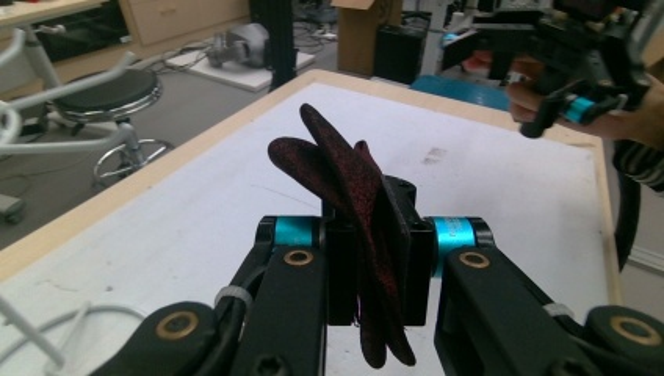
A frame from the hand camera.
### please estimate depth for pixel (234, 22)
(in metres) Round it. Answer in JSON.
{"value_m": 3.06}

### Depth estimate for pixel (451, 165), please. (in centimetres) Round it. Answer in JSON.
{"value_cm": 48}

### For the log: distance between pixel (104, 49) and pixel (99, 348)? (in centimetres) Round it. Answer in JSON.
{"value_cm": 267}

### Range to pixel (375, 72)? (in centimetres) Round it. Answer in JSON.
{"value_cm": 233}

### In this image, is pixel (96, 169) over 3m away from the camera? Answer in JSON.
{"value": false}

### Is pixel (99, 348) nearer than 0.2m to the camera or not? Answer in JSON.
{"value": false}

